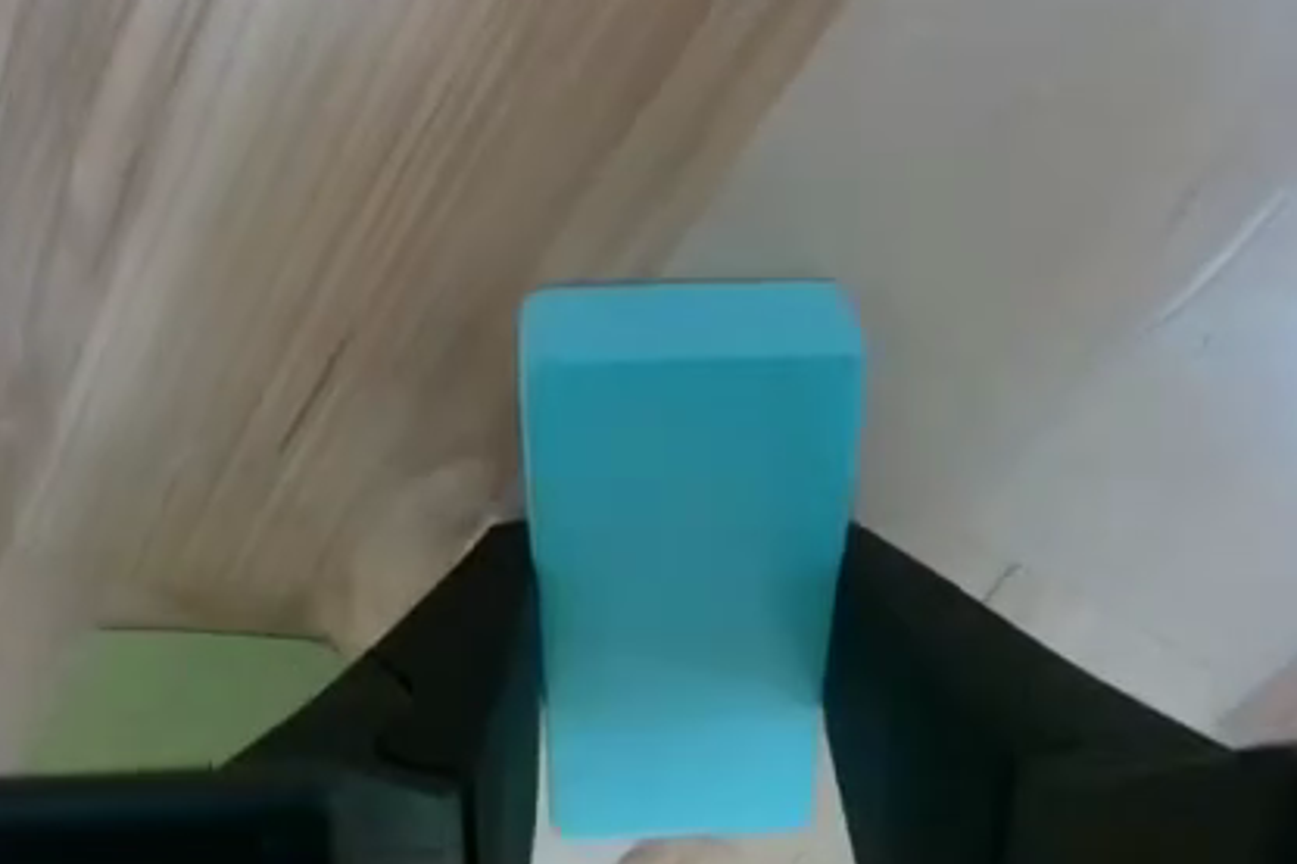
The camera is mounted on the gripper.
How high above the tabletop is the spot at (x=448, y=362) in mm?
about 0 millimetres
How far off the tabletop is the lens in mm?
about 85 millimetres
